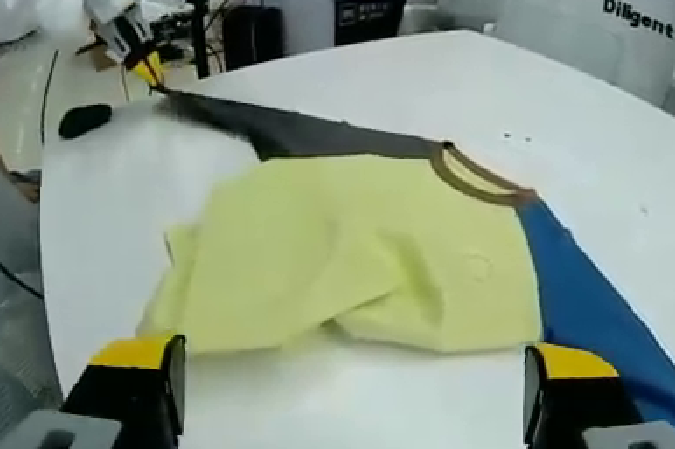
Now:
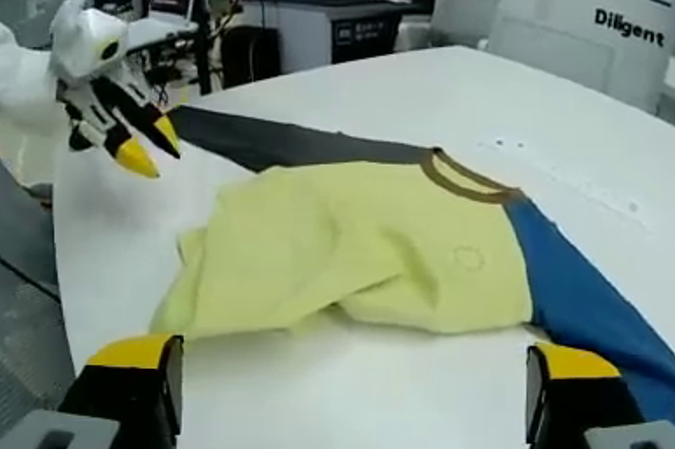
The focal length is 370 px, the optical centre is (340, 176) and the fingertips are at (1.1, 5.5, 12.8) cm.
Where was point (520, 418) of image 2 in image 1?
[518, 421]
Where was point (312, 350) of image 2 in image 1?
[306, 369]
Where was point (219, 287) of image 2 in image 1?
[209, 291]
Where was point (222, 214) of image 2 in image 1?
[216, 209]
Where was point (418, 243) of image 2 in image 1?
[424, 249]
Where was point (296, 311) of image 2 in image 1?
[291, 323]
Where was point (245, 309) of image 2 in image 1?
[234, 323]
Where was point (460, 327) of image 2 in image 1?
[464, 346]
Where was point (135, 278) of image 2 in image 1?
[121, 277]
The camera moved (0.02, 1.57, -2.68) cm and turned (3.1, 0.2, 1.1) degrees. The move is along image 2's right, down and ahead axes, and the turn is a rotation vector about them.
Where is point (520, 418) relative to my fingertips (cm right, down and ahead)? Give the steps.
Same point in image 1: (518, 421)
Lens distortion: too large to triangulate
Estimated depth ≈ 18.6 cm
Right of the camera ≈ 12.0 cm
Down from the camera ≈ 16.1 cm
From the fingertips = (right, down, depth) − fingertips = (12.0, 16.1, 18.6) − (1.1, 5.5, 12.8) = (10.9, 10.6, 5.8) cm
Would the fingertips close on that exact spot? no
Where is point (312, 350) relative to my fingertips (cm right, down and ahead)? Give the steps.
Same point in image 1: (306, 369)
Lens distortion: too large to triangulate
Estimated depth ≈ 24.1 cm
Right of the camera ≈ -2.0 cm
Down from the camera ≈ 12.3 cm
From the fingertips = (right, down, depth) − fingertips = (-2.0, 12.3, 24.1) − (1.1, 5.5, 12.8) = (-3.1, 6.8, 11.3) cm
Would the fingertips close on that exact spot? no
